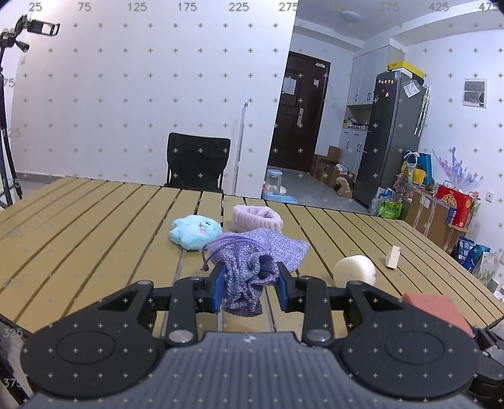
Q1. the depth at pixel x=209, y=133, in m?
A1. About 1.69 metres

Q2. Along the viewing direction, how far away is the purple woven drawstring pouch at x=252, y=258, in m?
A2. About 0.15 metres

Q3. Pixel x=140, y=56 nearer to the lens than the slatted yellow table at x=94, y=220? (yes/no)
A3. No

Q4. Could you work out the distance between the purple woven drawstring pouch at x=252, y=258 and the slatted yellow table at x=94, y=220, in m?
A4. About 0.38 metres

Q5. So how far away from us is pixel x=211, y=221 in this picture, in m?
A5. About 0.40 metres

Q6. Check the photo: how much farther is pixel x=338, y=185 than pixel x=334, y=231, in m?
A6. About 2.71 metres

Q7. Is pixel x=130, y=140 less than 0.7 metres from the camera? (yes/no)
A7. No

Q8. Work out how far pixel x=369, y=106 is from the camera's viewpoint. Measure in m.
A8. About 3.13 metres

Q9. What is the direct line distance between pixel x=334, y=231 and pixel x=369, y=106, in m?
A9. About 3.52 metres

